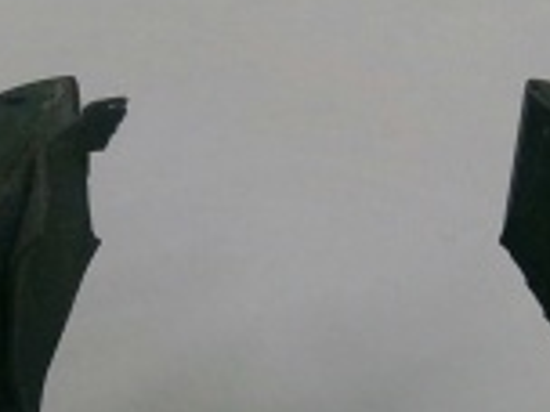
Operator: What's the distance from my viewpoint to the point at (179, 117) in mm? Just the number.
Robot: 206
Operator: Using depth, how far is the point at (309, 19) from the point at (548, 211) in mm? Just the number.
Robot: 157
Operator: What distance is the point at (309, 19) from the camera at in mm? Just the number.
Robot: 244
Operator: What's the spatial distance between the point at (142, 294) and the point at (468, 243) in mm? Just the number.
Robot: 78
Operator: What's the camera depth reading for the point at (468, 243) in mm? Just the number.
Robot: 188
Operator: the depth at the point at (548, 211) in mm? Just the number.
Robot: 100
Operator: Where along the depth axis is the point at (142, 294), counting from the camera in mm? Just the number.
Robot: 168
